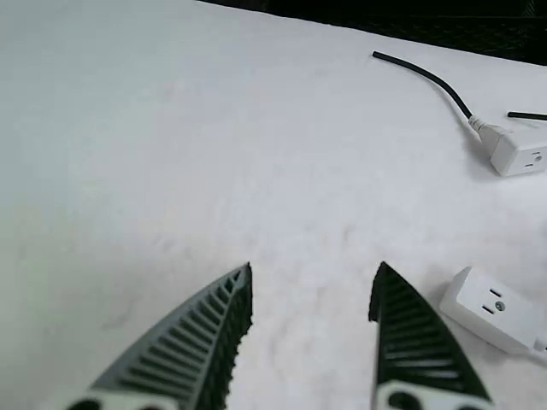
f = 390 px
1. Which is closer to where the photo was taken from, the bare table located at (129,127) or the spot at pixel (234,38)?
bare table located at (129,127)
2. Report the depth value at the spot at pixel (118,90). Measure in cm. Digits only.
30.0
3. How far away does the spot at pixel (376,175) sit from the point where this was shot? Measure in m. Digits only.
0.267
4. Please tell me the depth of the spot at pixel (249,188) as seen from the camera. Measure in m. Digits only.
0.256
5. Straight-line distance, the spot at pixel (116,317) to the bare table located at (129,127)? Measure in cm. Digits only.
13.6
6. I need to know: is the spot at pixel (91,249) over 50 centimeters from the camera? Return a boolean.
False
